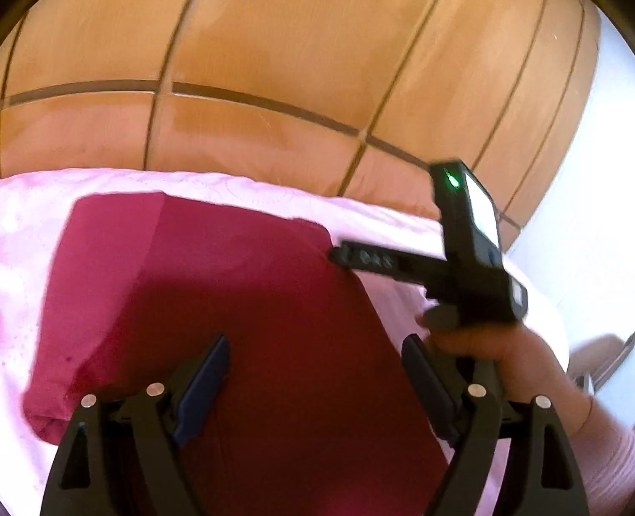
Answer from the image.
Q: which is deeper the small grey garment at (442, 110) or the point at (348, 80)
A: not visible
Q: At which pixel can you see a dark red garment, and how far away, in centimeters?
A: (239, 293), 17.2 cm
Q: Looking from the camera, how much further away is the point at (463, 171) than the point at (314, 438) in centimeters? Leave out the unit.
A: 6.3
Q: Give the pixel coordinates of a wooden panelled wall.
A: (272, 74)
